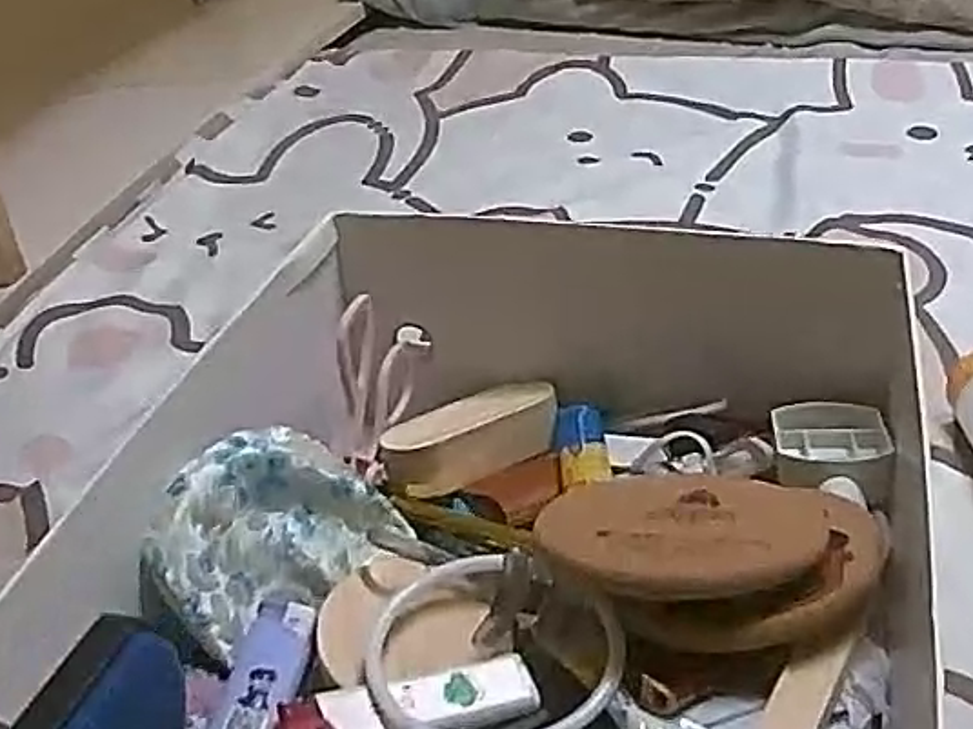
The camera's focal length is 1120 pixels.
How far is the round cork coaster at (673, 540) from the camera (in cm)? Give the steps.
Physical span ≈ 9.5 cm
Edge pixels: (535, 537), (830, 537)
Span in the image = 830 - 535 = 295 px
Distance = focal length · physical span / span in the image = 1120 · 9.5 / 295 = 36.1 cm
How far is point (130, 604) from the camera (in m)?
0.342
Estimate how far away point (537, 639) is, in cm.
35.8
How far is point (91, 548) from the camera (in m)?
0.325
